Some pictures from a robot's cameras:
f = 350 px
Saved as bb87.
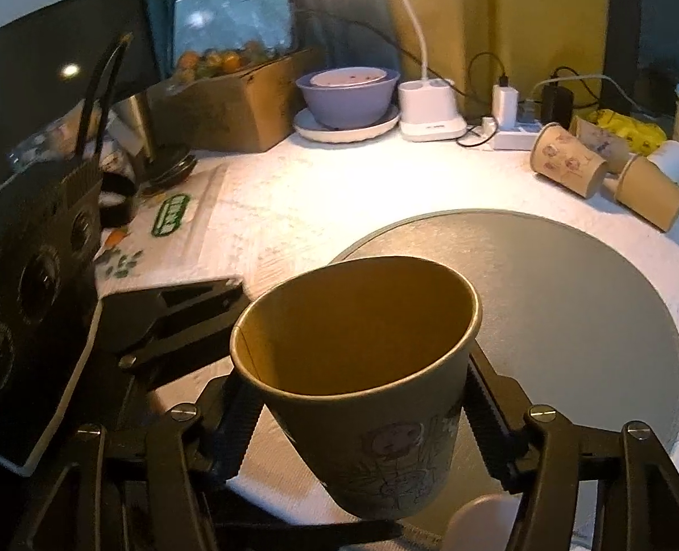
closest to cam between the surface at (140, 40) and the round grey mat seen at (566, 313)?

round grey mat seen at (566, 313)

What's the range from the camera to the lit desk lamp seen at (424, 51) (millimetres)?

437

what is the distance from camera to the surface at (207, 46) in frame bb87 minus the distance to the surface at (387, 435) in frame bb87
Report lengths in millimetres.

387

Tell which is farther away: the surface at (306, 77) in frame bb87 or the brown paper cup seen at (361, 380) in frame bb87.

surface at (306, 77) in frame bb87

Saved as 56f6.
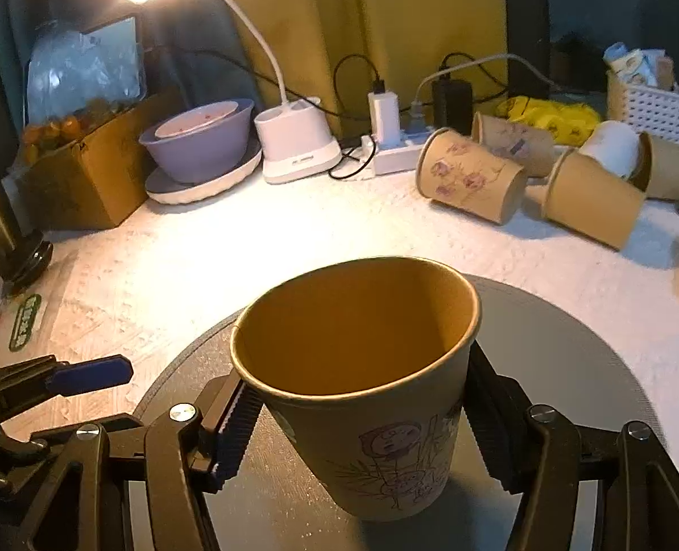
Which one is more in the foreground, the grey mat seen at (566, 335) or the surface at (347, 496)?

surface at (347, 496)

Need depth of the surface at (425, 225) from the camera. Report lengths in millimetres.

300

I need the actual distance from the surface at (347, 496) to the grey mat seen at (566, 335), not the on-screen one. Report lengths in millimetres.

162

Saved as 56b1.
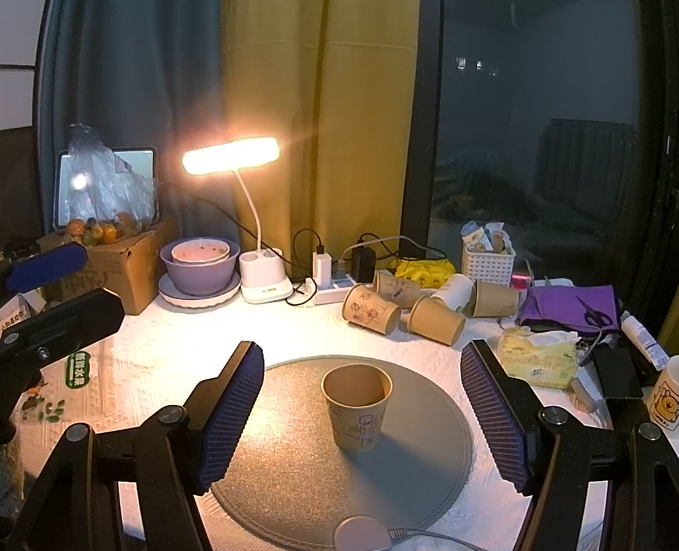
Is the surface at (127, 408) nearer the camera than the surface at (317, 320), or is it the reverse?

surface at (127, 408)

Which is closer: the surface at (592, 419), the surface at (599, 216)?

surface at (592, 419)

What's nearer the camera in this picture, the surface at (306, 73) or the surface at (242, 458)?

surface at (242, 458)

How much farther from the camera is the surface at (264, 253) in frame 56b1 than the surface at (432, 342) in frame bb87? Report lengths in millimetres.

596

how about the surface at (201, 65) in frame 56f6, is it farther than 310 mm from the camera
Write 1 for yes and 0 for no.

1

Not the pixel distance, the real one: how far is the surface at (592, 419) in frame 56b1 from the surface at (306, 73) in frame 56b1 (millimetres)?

738

